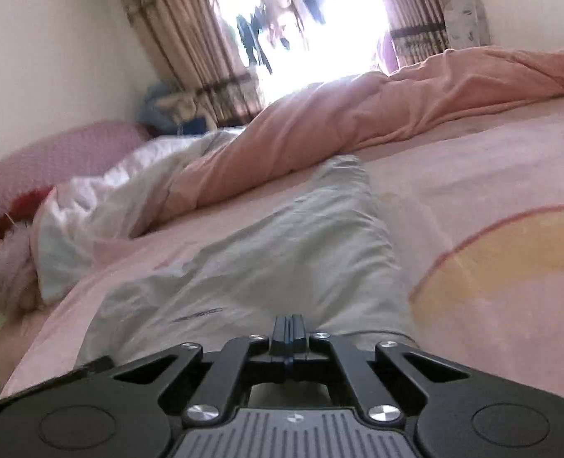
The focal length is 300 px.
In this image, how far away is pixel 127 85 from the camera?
224.7 centimetres

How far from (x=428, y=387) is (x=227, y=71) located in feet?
8.59

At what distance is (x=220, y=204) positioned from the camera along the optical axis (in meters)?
0.70

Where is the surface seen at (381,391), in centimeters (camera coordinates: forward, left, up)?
(6.2, -2.3, -3.7)

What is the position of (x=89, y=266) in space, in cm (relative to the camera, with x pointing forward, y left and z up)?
(62.3, 45.2, -8.1)

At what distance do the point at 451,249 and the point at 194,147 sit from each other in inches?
30.97

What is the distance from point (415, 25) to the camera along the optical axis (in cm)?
208.4

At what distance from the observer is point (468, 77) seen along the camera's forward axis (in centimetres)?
64.0

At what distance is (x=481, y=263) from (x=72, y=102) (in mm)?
2378

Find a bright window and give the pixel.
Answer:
[309, 24]

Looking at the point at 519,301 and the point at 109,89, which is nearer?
the point at 519,301

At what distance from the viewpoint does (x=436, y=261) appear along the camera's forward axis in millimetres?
224

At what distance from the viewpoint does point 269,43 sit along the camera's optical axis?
2.88 meters

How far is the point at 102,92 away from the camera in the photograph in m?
1.97

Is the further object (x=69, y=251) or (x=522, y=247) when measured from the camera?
(x=69, y=251)

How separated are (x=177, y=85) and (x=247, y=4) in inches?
47.31

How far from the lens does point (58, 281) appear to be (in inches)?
22.66

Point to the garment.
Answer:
(275, 255)

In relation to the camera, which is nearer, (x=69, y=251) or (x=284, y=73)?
(x=69, y=251)
